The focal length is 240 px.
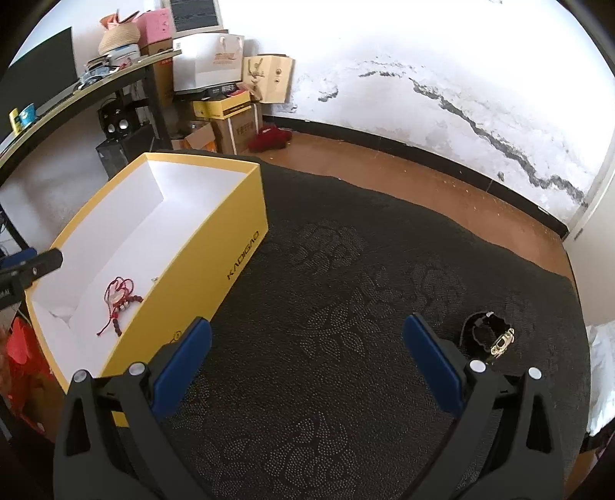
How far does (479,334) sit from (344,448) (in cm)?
21.1

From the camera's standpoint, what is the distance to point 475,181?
119.5 centimetres

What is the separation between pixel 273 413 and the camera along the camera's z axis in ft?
0.62

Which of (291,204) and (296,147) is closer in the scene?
(291,204)

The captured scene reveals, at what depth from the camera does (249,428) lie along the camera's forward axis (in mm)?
176

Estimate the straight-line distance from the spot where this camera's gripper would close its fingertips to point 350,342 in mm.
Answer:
129

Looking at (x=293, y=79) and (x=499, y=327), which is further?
(x=293, y=79)

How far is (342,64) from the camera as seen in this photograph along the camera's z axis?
1069 mm

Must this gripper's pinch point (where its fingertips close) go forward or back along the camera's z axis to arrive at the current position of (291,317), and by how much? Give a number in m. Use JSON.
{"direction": "forward", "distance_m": 0.125}

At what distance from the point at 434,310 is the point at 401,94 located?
133.7 centimetres

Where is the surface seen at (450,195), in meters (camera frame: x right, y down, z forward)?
(0.808, -0.322, 1.145)

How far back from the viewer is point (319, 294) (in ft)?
0.90

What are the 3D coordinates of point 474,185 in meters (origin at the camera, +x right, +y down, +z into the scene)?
(1.077, -0.434, 1.219)

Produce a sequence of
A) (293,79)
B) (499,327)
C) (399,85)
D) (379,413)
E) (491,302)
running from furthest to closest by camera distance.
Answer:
(293,79) > (399,85) > (491,302) > (499,327) > (379,413)

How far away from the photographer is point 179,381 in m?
0.07

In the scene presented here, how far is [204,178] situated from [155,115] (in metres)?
0.81

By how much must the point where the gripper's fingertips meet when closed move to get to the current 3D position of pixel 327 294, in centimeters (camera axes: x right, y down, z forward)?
(2.1, 1.2, 14.4)

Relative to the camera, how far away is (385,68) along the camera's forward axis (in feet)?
3.24

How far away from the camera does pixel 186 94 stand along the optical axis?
0.91m

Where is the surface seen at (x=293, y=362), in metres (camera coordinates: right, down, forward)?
(-0.015, 0.112, 0.222)

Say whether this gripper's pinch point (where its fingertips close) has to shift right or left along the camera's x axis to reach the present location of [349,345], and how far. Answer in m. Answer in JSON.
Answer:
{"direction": "right", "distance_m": 0.041}

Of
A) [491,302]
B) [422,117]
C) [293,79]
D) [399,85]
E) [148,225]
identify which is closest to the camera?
[491,302]

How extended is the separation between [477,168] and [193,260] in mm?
1592

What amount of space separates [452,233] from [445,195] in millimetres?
1005

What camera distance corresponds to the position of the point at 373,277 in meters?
0.29

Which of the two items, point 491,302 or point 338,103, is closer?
point 491,302

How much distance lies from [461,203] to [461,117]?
51.8 cm
